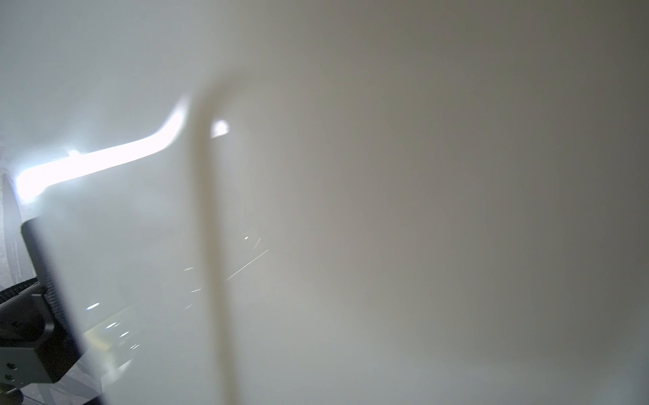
The camera is separated from the spot at column 203, row 393 by 7 cm.
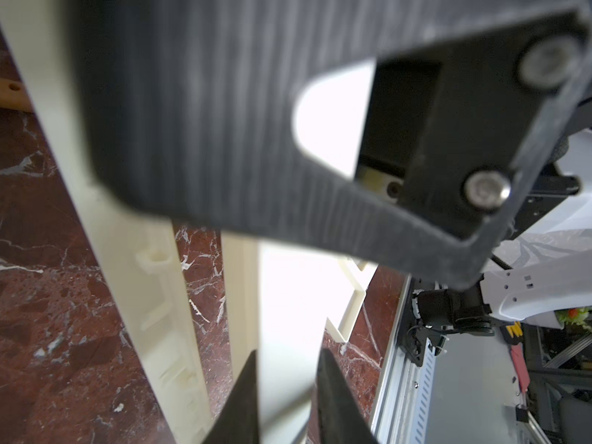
The camera is separated from the spot at column 5, row 221 by 20 cm.
